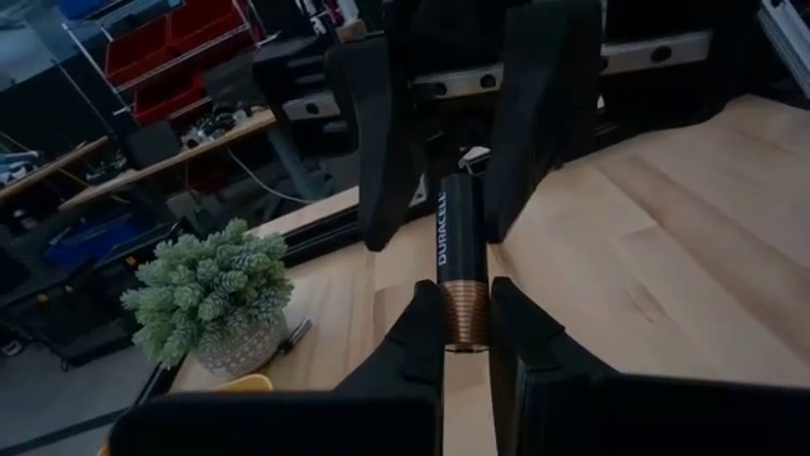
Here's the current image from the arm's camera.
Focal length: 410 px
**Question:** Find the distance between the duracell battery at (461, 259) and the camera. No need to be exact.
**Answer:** 10cm.

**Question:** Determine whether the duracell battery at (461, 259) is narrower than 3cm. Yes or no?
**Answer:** Yes.

